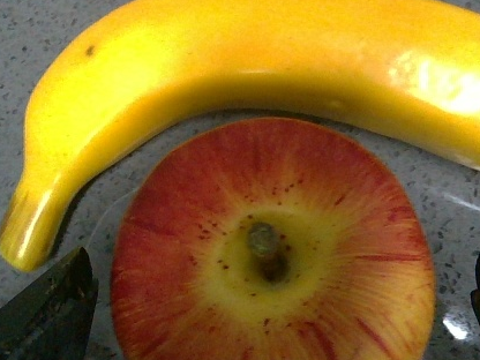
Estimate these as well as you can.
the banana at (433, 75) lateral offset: Right: 42 mm
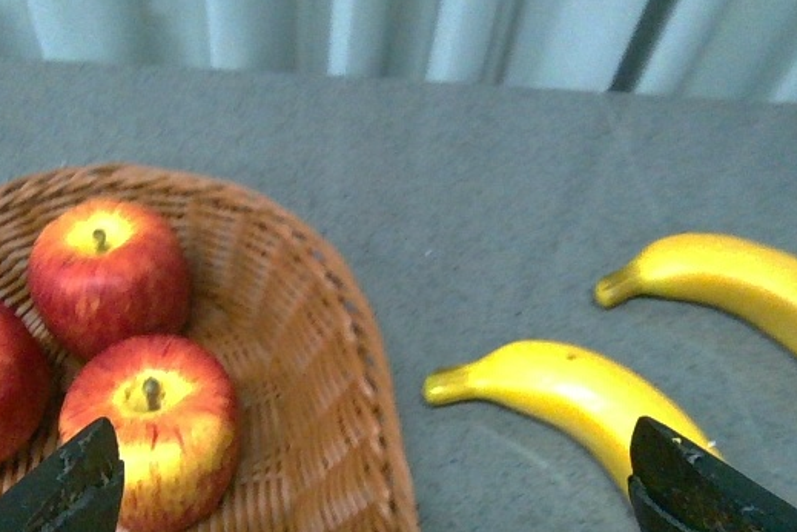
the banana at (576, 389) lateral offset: Right: 114 mm
